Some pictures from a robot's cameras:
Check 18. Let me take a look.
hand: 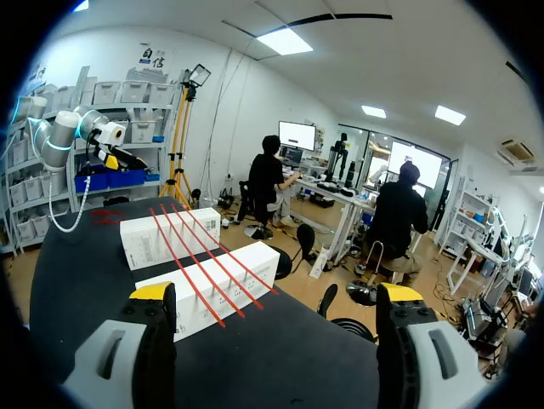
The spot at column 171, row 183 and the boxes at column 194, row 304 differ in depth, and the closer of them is the boxes at column 194, row 304.
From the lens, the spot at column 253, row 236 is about two hundred fifteen centimetres away.
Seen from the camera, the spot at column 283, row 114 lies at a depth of three hundred fifty centimetres.
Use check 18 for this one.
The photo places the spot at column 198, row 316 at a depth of twenty-four centimetres.
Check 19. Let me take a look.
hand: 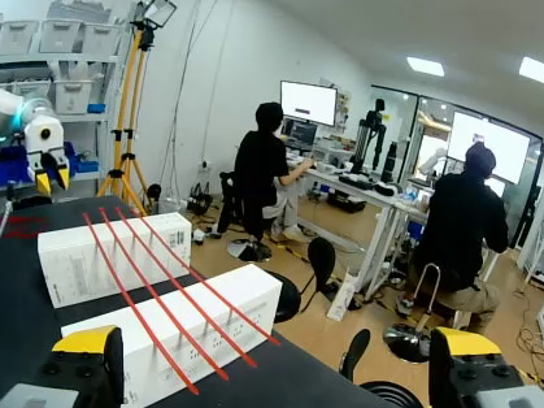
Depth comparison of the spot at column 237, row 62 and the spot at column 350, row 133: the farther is the spot at column 350, row 133.
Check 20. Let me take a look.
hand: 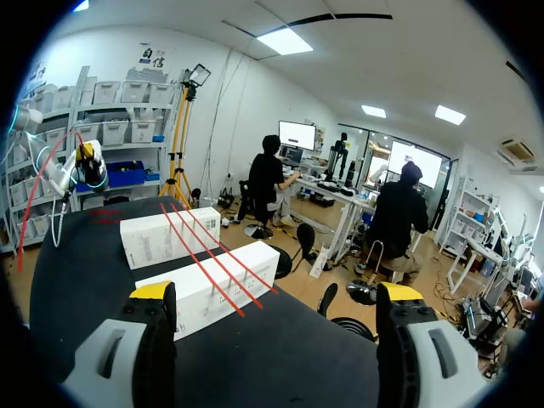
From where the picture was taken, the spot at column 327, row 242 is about two hundred forty-one centimetres away.
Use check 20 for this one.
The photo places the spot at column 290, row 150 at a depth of two hundred fifty-nine centimetres.
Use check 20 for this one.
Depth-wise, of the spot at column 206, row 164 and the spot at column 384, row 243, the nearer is the spot at column 384, row 243.
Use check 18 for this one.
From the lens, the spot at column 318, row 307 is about one hundred twenty-nine centimetres away.
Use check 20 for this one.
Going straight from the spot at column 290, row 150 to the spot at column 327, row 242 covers one hundred forty-four centimetres.
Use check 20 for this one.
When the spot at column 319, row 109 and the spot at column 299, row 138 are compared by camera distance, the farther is the spot at column 319, row 109.
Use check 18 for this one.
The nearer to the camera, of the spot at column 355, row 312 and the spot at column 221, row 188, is the spot at column 355, row 312.
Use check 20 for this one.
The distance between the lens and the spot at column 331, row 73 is two hundred forty-four centimetres.
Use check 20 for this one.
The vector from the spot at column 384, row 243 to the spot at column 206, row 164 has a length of two hundred sixty centimetres.
